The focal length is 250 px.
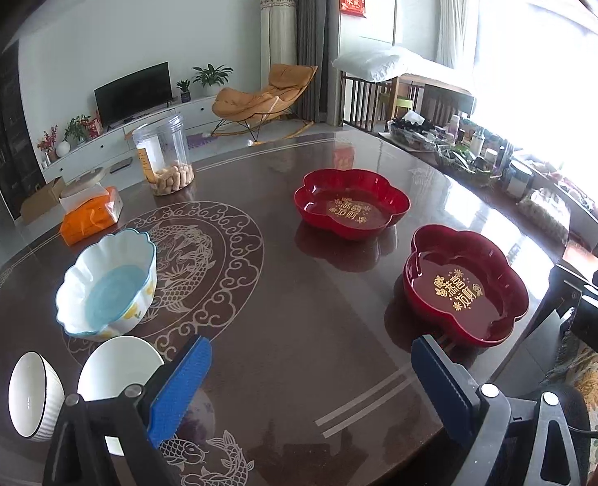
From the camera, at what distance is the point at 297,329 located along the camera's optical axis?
255 millimetres

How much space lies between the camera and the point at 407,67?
4.656 feet

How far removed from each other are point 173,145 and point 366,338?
483mm

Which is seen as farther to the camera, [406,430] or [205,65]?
[205,65]

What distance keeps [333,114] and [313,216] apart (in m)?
2.41

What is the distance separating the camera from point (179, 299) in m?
0.28

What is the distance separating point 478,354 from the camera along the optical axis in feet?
0.70

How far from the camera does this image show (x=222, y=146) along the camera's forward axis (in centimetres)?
194.7

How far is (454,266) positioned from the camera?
0.29m

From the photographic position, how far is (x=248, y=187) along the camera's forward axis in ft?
1.57

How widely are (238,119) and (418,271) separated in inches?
74.27

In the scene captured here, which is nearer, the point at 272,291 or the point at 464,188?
the point at 272,291

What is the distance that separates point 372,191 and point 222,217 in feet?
0.87

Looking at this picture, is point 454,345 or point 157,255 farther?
point 157,255

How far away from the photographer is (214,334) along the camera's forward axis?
250mm

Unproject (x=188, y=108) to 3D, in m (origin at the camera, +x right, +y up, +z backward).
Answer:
(-1.175, 1.452, -2.224)

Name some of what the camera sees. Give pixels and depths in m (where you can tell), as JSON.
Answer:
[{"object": "scalloped blue-and-white bowl", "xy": [107, 284], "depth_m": 0.289}, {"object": "plain white bowl", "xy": [117, 374], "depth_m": 0.177}, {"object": "clear jar", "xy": [163, 159]}, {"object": "orange tissue pack", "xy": [89, 219]}, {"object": "dark counter", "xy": [289, 312], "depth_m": 0.271}, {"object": "ribbed white bowl", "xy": [34, 394]}]

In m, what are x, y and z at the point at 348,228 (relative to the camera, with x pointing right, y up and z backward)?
(0.063, 0.019, -0.320)
